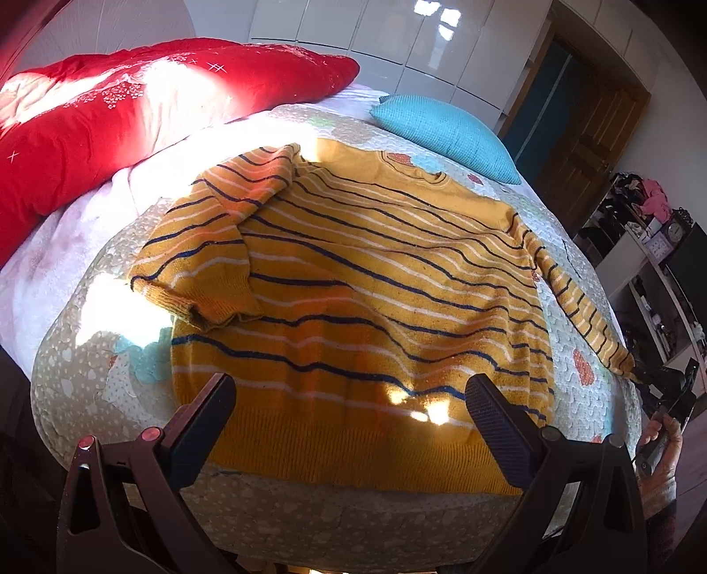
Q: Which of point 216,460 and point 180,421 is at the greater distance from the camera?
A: Point 216,460.
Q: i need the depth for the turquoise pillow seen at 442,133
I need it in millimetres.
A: Approx. 546 millimeters.
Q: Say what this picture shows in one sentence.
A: A striped yellow sweater is laid out on a bed in a sunlit bedroom, seen from behind a pair of dark gripper fingers.
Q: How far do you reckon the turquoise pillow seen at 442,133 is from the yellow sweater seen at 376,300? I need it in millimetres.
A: Approx. 542 millimeters.
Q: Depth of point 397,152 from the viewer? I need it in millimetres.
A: Approx. 482 millimeters.
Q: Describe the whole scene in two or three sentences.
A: A mustard-yellow sweater with dark blue and pale stripes is spread out on a bed with a patterned quilted cover, with one sleeve folded across its front and the other stretched out to the right. Red bedding lies on the left and a turquoise pillow sits near the back, with glossy white panels, a wooden door and cluttered shelves beyond. Two dark gripper fingers show at the bottom, and a hand holds a dark device at the right edge.
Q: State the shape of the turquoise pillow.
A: Roughly rectangular and puffy
